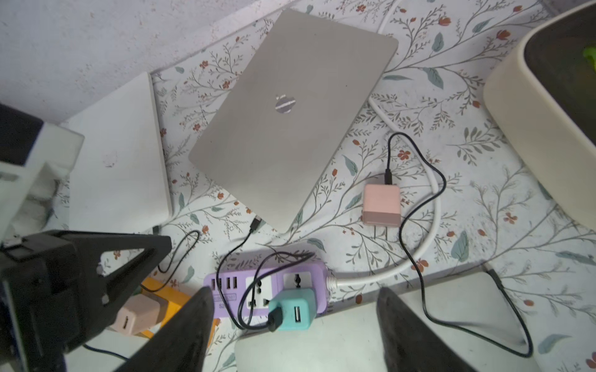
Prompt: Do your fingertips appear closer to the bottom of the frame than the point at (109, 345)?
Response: no

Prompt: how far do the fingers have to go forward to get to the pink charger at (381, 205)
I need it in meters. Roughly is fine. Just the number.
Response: 0.15

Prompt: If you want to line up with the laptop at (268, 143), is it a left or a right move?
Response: left

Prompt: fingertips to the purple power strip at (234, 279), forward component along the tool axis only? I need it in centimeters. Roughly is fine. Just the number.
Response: 12

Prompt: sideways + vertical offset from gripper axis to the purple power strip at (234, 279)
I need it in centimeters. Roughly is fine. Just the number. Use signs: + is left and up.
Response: [+8, -14]

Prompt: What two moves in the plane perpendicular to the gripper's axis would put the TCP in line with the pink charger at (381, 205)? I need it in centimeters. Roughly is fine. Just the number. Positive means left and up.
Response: [-10, -5]

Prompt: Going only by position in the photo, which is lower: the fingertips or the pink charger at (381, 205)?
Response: the fingertips

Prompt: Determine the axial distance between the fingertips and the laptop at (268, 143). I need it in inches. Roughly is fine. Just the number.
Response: 10

